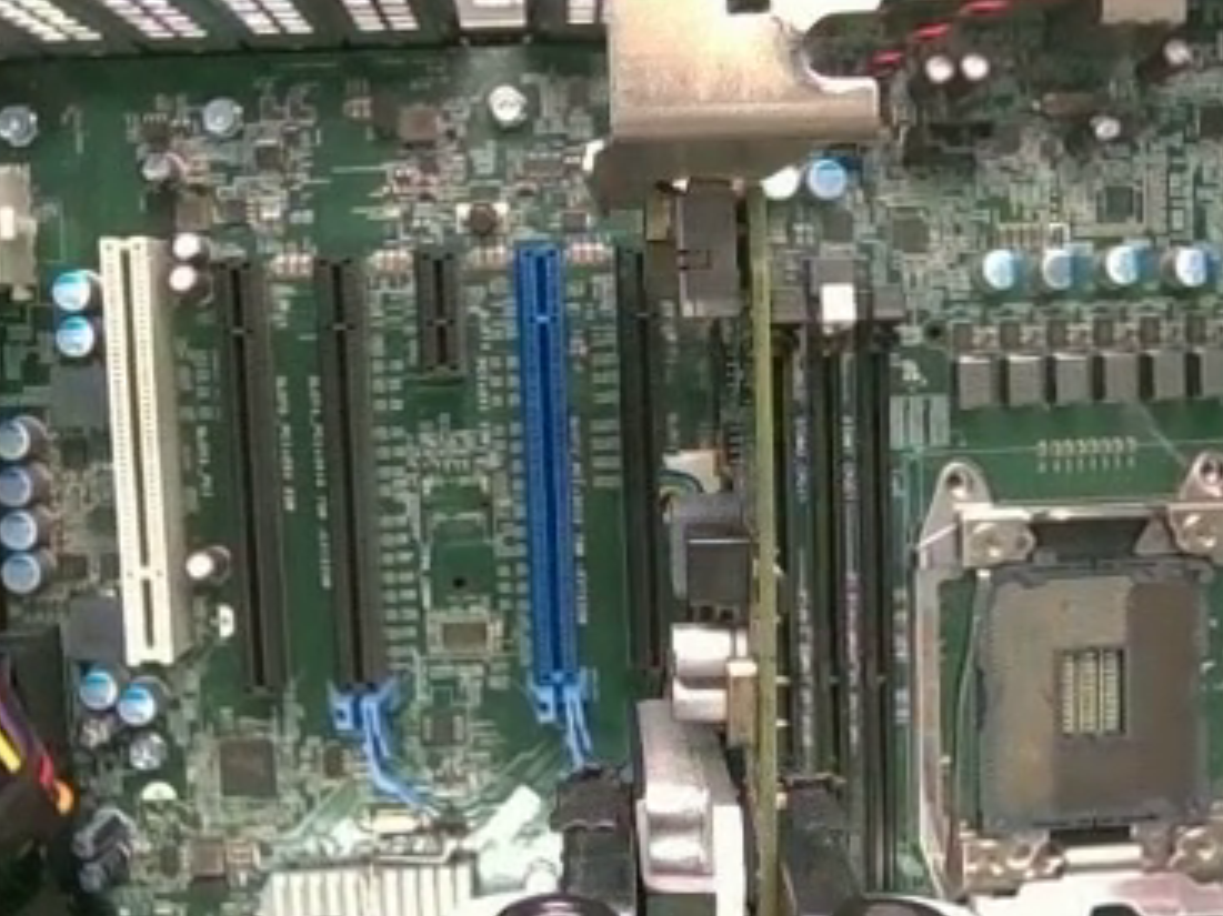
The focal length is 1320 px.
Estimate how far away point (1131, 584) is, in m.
0.28
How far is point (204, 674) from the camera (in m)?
0.27
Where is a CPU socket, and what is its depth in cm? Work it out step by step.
Pixel: (1088, 677)
Endpoints: (1088, 504), (1088, 861)
Span in the image = 861 - 504 = 357 px
Actual span ≈ 7.8 cm
Distance from the camera = focal length * actual span / span in the image = 1320 * 7.8 / 357 = 28.8 cm
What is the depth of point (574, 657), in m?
0.27
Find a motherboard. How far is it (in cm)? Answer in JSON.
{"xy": [391, 148], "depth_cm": 27.0}
